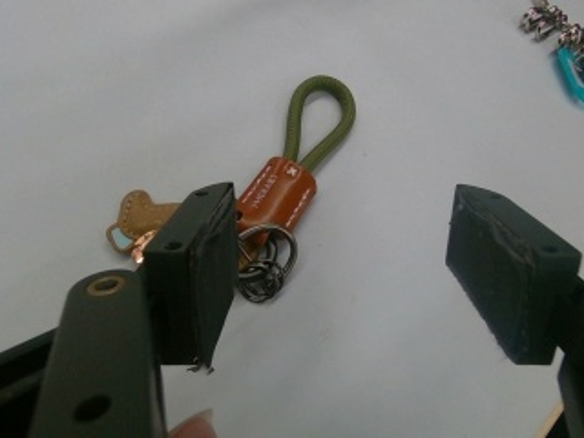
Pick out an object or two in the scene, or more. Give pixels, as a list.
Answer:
- cord keychain (285, 196)

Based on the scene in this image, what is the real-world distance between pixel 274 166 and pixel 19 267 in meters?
0.10

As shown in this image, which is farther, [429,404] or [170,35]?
[170,35]

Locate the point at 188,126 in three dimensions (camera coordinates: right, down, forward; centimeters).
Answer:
(-4.8, -4.4, 19.1)

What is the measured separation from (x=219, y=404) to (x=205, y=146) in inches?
4.33

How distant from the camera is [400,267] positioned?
0.17 meters

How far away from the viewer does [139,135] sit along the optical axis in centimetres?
18.5

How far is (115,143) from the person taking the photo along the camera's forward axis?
181 mm

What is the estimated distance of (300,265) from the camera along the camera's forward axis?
167mm

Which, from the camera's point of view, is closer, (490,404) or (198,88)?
(490,404)

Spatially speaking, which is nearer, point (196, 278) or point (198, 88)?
point (196, 278)

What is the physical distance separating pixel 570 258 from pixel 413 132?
15.0cm

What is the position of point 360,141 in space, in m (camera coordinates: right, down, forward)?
(0.035, -0.040, 0.202)

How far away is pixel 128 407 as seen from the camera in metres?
0.05

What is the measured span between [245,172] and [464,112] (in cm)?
13.3

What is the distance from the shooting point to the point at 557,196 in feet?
0.67

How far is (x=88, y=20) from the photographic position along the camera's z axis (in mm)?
211

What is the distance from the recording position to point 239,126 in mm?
195
